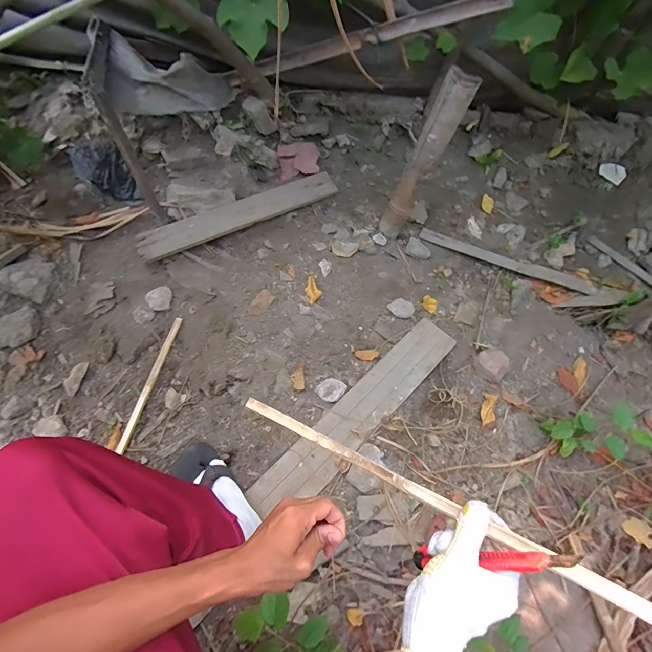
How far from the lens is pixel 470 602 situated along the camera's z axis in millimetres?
336

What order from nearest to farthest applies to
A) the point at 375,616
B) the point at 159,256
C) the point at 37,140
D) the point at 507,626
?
the point at 507,626 → the point at 375,616 → the point at 159,256 → the point at 37,140

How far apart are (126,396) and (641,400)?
1.255m

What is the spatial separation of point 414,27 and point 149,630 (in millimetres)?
1106

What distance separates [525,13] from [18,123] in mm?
1438

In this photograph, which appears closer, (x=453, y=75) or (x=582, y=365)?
(x=453, y=75)

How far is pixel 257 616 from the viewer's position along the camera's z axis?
0.550 m

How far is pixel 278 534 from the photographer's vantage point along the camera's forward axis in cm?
37.2

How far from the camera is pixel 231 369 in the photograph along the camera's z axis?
34.54 inches

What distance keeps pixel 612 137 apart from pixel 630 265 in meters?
0.407

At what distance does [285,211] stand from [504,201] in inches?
27.52

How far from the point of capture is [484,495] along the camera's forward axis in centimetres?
75.2

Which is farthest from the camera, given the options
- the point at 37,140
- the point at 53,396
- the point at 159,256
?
the point at 37,140

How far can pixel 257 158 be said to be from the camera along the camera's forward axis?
3.696 feet

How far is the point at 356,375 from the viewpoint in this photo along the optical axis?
894mm

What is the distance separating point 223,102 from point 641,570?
1546 mm

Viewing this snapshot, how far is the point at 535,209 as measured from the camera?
1.134 meters

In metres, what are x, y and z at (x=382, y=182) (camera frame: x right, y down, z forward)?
(0.179, -0.458, 1.139)

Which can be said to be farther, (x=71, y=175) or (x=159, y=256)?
(x=71, y=175)

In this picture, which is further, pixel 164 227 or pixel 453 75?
pixel 164 227

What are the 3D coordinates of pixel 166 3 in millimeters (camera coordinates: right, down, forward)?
(-341, -690, 763)

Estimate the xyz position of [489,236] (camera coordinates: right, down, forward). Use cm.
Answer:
(49.8, -27.3, 109.0)

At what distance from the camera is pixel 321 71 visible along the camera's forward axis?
44.51 inches
